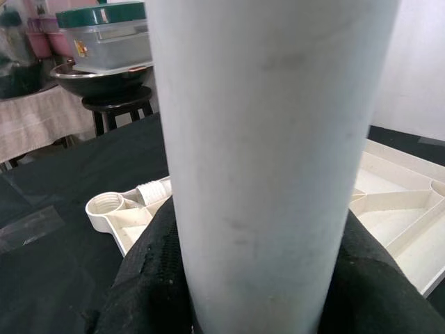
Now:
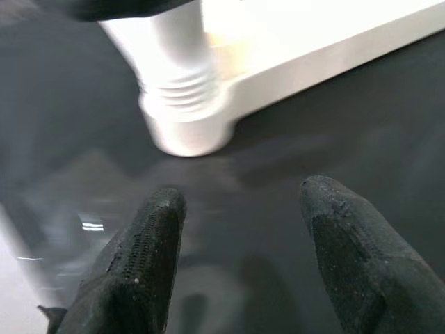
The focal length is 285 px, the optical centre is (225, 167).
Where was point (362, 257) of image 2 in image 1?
on the gripper
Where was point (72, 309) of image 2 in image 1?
on the gripper
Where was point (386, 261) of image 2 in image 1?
on the gripper
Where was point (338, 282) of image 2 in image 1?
on the gripper
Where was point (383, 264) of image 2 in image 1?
on the gripper
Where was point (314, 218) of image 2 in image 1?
on the gripper
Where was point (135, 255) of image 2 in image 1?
on the gripper
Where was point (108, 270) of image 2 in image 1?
on the gripper
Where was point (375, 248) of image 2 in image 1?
on the gripper
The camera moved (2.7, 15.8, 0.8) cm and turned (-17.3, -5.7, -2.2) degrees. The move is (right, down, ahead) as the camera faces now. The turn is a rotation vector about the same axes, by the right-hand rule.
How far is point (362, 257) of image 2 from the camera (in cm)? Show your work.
Match in image 1: it moves with the camera, so can't triangulate
Estimated depth ~ 6.4 cm
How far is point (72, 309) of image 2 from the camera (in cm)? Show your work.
Match in image 1: it moves with the camera, so can't triangulate
Estimated depth ~ 5.4 cm
